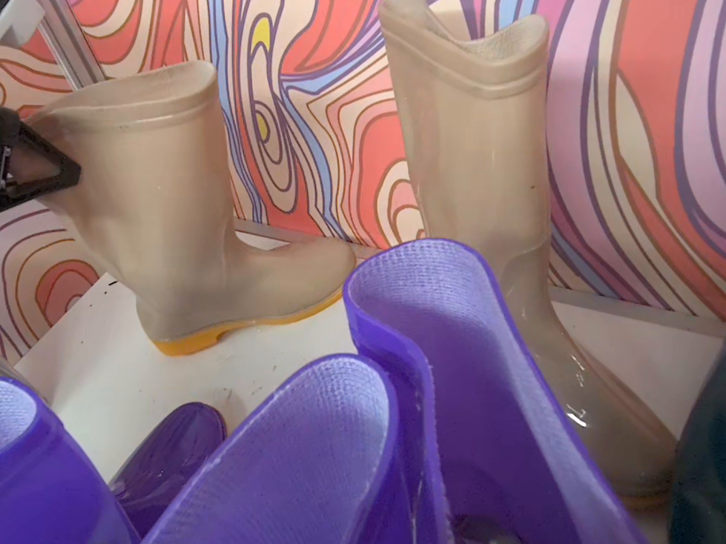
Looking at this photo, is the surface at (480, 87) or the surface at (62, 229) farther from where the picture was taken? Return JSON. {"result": "surface at (62, 229)"}
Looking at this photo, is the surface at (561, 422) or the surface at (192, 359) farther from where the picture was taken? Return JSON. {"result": "surface at (192, 359)"}
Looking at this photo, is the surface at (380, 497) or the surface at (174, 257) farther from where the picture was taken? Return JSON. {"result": "surface at (174, 257)"}
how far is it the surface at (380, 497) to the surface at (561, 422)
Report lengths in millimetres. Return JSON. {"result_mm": 48}
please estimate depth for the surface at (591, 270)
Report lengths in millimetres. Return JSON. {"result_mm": 512}
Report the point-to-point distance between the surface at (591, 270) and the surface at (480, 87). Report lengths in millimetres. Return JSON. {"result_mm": 305}
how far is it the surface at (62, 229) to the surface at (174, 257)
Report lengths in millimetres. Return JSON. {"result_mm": 363}
